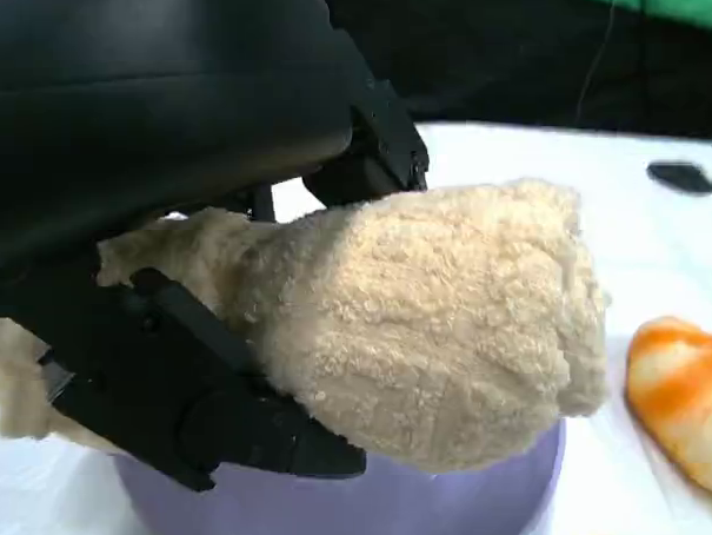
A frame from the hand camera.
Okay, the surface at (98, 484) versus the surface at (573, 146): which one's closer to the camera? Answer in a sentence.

In this photo, of the surface at (98, 484) and the surface at (573, 146), the one closer to the camera is the surface at (98, 484).

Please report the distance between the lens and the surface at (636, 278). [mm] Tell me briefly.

The camera depth at the surface at (636, 278) is 299mm.

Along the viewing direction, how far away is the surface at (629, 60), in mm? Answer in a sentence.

The surface at (629, 60) has a depth from the camera of 637mm.

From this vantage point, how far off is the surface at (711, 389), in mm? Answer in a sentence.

Relative to the camera, the surface at (711, 389) sits at a depth of 191mm.

